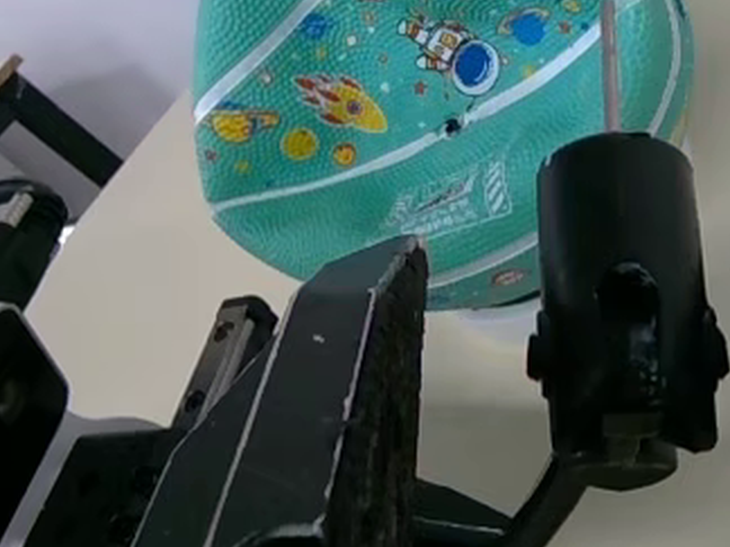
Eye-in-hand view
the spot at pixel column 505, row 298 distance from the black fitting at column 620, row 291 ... 0.195 m
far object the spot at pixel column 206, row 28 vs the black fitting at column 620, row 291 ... the spot at pixel column 206, row 28
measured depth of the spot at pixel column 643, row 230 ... 0.090 m
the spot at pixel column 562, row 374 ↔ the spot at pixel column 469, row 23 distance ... 0.193 m
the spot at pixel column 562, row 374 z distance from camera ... 0.091 m
